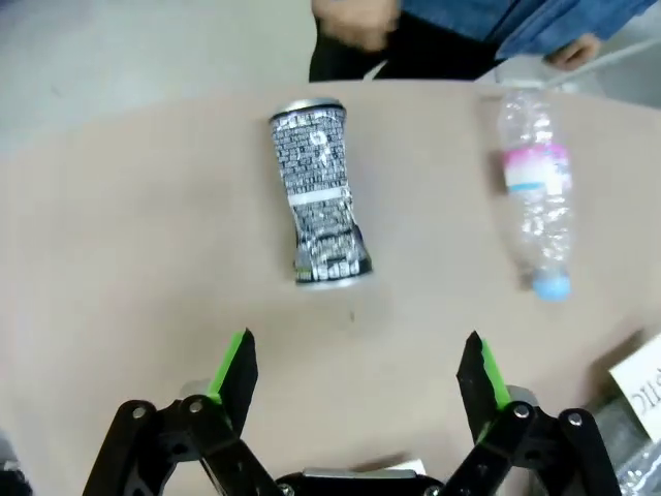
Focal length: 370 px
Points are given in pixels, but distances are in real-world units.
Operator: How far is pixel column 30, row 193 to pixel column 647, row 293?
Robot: roughly 645 millimeters
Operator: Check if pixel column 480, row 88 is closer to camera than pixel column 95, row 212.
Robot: no
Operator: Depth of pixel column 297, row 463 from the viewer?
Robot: roughly 265 millimeters
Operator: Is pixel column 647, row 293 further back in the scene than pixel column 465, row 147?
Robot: yes
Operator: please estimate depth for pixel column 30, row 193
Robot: roughly 220 millimeters
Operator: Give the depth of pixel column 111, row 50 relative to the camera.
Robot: roughly 980 millimeters
